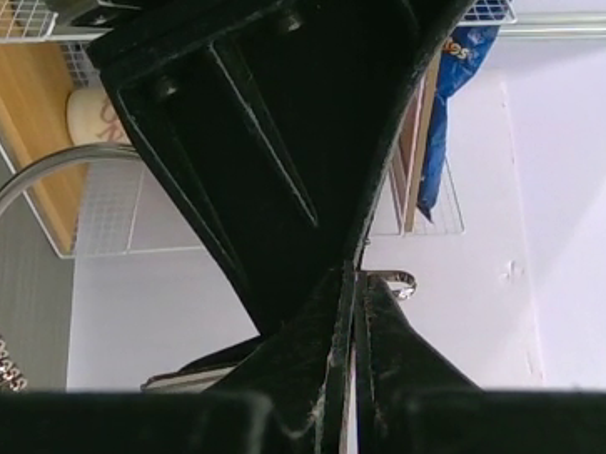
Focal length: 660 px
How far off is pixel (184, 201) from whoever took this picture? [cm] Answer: Around 14.6 centimetres.
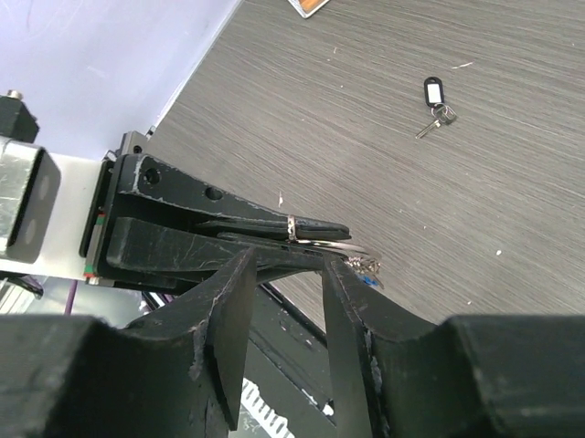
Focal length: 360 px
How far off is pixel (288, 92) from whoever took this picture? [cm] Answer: Around 55.3 centimetres.
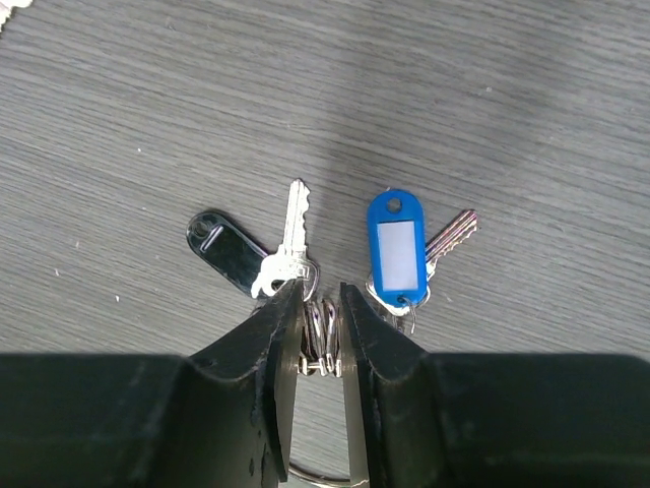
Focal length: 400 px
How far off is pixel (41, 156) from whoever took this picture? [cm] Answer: Around 17.9 centimetres.
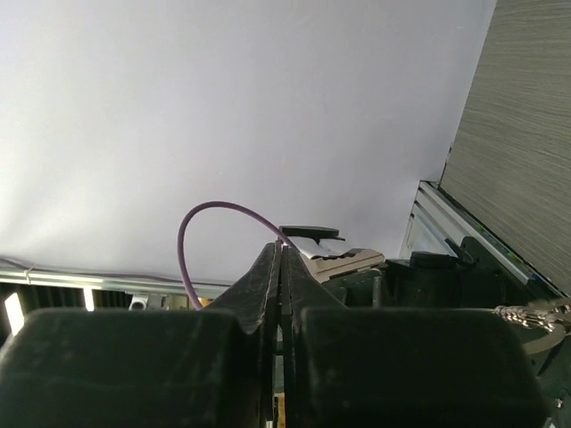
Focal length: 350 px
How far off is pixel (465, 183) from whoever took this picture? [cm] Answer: Around 54.2 centimetres.
